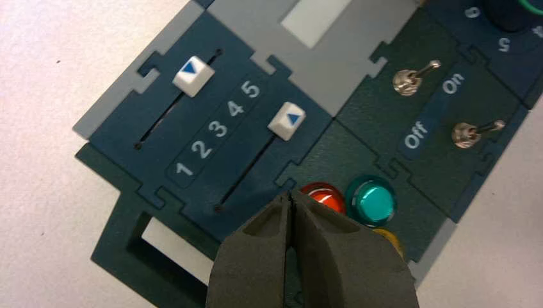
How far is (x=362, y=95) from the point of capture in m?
0.17

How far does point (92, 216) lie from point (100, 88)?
0.353 feet

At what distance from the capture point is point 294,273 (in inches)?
6.39

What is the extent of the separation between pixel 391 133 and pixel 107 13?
0.25 meters

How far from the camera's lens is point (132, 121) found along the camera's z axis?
0.498ft

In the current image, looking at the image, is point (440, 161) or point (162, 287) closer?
point (162, 287)

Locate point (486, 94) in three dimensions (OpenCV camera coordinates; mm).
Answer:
(149, -42, 189)

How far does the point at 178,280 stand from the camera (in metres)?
0.16

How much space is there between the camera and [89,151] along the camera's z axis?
14.7 cm

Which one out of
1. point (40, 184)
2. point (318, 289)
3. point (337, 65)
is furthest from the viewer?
point (40, 184)

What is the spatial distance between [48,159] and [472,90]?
0.32 meters

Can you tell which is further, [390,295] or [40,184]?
[40,184]

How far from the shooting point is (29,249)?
0.720ft

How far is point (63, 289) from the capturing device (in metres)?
0.22

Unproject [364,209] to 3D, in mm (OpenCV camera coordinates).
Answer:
(55, 31, 162)

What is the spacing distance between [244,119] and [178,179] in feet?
0.17

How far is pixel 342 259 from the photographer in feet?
0.24
